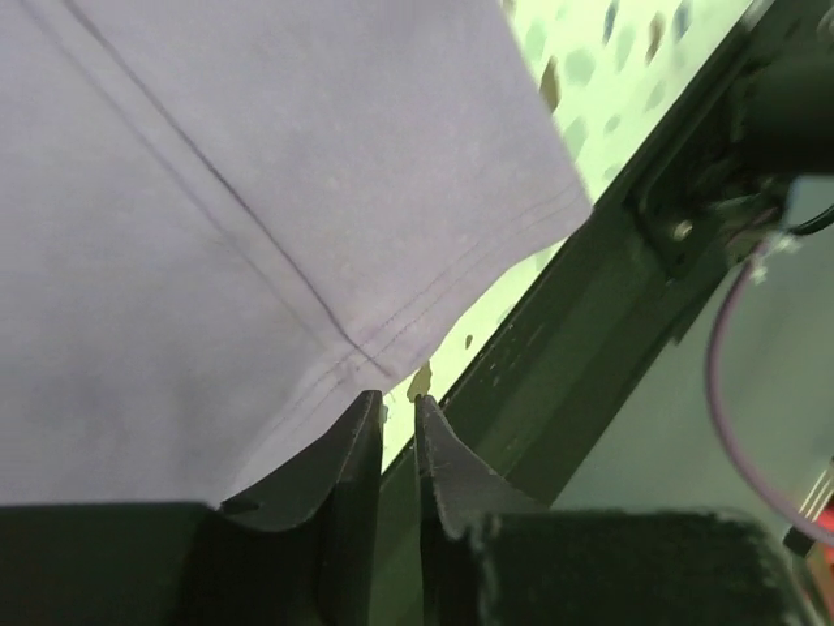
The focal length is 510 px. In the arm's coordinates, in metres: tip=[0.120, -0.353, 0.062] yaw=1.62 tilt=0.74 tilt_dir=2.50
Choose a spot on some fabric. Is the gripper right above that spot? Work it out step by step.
Fabric: pixel (265, 194)
Where the gripper would land: (326, 343)
Error right in the image: about -0.019 m
Error up in the image: about 0.056 m
Image right, in the arm's axes = (cos(yaw), sin(yaw)) = (cos(1.62), sin(1.62)) = (-0.049, 0.999)
Image up, in the arm's axes = (-sin(yaw), cos(yaw)) = (-0.999, -0.049)
Move = error right * image right + error up * image up = -0.019 * (-0.049, 0.999) + 0.056 * (-0.999, -0.049) = (-0.055, -0.022) m
Goal = tip + move = (0.120, -0.353) + (-0.055, -0.022) = (0.065, -0.375) m
Length of the move = sqrt((-0.055)^2 + (-0.022)^2) = 0.059 m
Lined up (within 0.02 m)? 0.059 >= 0.02, so no
